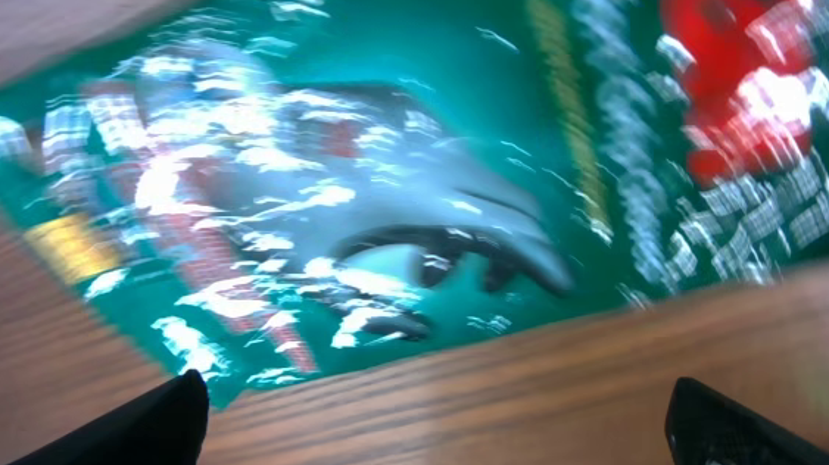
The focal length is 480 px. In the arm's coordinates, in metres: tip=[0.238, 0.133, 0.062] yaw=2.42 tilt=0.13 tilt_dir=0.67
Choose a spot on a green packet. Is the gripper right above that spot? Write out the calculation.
Green packet: at (410, 158)
Going straight down, the gripper lands at: (442, 231)
Error right in the image ≈ -0.010 m
Error up in the image ≈ 0.023 m
Image right, in the arm's axes = (cos(yaw), sin(yaw)) = (cos(2.42), sin(2.42)) = (-0.751, 0.661)
Image up, in the arm's axes = (-sin(yaw), cos(yaw)) = (-0.661, -0.751)
Move = error right * image right + error up * image up = -0.010 * (-0.751, 0.661) + 0.023 * (-0.661, -0.751) = (-0.008, -0.024) m
Goal = tip + move = (0.238, 0.133) + (-0.008, -0.024) = (0.230, 0.109) m
Length of the move = sqrt((-0.008)^2 + (-0.024)^2) = 0.025 m
Lined up (within 0.02 m)? 0.025 >= 0.02, so no
